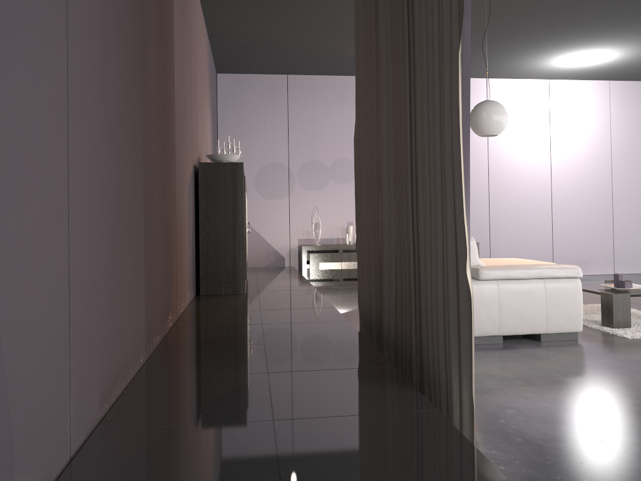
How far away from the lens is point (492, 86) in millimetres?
8354

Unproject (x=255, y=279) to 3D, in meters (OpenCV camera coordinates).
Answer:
(-0.67, 0.68, 5.72)

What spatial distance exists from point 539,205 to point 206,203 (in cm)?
577

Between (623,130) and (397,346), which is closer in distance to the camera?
(397,346)

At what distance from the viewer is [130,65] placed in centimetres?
212

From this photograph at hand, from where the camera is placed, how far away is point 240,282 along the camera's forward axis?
14.8 ft

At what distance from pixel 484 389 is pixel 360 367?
101 centimetres

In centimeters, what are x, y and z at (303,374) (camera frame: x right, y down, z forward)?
(-6, 61, 209)

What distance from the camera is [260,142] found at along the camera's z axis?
25.9 feet

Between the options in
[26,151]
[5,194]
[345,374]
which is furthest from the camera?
[345,374]

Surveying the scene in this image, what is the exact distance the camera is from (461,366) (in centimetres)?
185

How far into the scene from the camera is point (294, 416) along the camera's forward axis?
164cm

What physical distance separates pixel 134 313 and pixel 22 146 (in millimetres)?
1169

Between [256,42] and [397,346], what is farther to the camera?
[256,42]

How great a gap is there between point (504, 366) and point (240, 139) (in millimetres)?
5453

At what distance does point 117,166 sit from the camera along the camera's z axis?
1.89 metres

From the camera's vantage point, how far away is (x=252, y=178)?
788 centimetres

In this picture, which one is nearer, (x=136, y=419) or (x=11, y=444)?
(x=11, y=444)

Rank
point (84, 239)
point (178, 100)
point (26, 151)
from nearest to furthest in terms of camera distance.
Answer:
point (26, 151)
point (84, 239)
point (178, 100)

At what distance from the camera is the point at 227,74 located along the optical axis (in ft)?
25.8

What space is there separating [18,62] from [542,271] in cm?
362

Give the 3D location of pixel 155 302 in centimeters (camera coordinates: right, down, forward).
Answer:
(-78, 42, 261)

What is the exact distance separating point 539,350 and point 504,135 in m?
5.29
